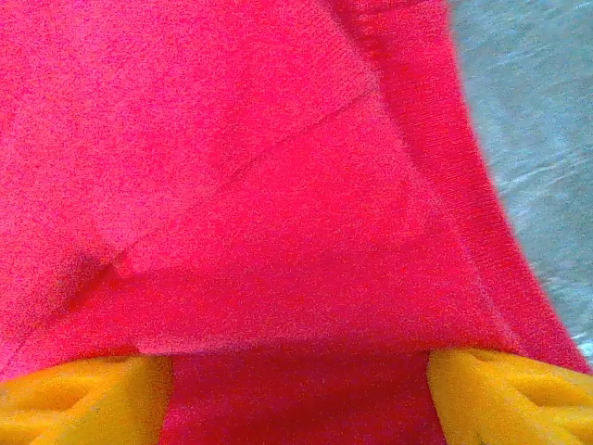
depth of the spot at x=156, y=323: 9.0 cm
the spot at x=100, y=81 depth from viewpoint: 9.5 cm
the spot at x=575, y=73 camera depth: 8.4 cm
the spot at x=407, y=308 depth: 8.8 cm
